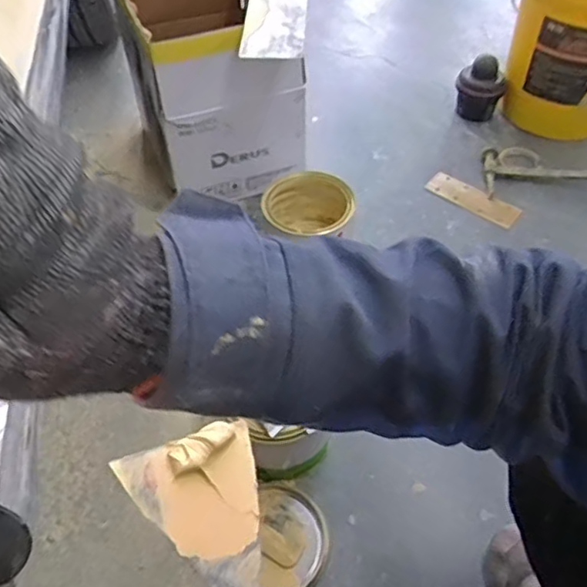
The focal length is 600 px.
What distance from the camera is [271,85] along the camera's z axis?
3.549 feet

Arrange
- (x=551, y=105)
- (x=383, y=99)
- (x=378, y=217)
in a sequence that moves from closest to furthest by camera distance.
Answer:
(x=378, y=217) → (x=551, y=105) → (x=383, y=99)

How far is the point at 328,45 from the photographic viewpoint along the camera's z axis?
167.2 centimetres

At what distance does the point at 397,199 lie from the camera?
124.8cm

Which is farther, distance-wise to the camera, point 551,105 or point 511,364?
point 551,105

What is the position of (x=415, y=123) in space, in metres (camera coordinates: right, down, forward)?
(0.296, -0.412, 1.428)

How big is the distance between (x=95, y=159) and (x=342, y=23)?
33.92 inches

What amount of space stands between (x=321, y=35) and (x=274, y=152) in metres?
0.677

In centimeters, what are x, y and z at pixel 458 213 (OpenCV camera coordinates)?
(34.1, -16.5, 122.3)

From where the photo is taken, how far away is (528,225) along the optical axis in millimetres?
1205

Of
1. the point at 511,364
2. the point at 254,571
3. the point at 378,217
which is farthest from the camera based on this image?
the point at 378,217

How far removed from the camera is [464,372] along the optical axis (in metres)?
0.287

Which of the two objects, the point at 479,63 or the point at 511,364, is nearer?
the point at 511,364

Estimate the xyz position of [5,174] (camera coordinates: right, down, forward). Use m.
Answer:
(-0.078, -0.032, 0.165)

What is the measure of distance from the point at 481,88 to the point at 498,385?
1.259 meters

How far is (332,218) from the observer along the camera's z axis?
1.197 metres

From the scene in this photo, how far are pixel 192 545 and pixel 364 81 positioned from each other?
143.5 centimetres

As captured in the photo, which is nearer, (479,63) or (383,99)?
(479,63)

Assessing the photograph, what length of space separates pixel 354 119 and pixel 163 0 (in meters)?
0.503

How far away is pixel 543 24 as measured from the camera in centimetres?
120.2

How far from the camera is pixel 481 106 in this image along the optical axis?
139.9 cm

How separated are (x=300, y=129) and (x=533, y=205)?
1.671 ft

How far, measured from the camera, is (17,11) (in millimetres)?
588
